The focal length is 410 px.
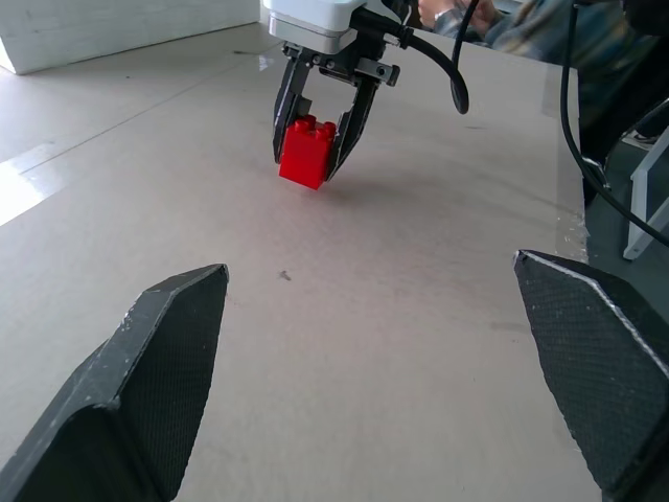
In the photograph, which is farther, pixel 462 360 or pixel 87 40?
pixel 87 40

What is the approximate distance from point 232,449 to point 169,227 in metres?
0.15

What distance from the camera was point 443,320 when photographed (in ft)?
0.75

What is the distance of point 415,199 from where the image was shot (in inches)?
12.25

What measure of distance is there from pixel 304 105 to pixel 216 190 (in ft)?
0.28

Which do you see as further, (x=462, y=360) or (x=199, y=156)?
(x=199, y=156)

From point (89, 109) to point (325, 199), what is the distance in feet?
0.76

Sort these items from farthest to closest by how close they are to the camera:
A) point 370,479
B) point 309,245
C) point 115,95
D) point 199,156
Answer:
point 115,95 > point 199,156 > point 309,245 > point 370,479

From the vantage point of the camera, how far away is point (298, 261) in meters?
0.25

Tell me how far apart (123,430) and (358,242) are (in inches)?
8.57

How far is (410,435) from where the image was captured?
17.7 centimetres

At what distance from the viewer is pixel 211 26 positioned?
536 millimetres

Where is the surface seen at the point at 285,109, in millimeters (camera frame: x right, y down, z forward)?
(-34, -98, 283)

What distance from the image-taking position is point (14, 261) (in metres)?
0.22

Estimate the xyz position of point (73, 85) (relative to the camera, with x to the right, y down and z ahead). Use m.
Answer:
(-0.245, -0.156, 0.381)

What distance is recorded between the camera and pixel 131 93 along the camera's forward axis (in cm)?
38.4

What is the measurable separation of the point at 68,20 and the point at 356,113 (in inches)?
12.76

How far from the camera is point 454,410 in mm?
188

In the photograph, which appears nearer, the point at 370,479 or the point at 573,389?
the point at 573,389

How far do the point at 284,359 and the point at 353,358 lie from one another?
0.03 metres

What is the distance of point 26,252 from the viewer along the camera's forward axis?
227 millimetres

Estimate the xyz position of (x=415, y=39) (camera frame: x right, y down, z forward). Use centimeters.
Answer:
(4.8, -12.8, 24.6)

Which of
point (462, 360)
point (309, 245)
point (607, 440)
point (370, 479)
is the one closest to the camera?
point (607, 440)
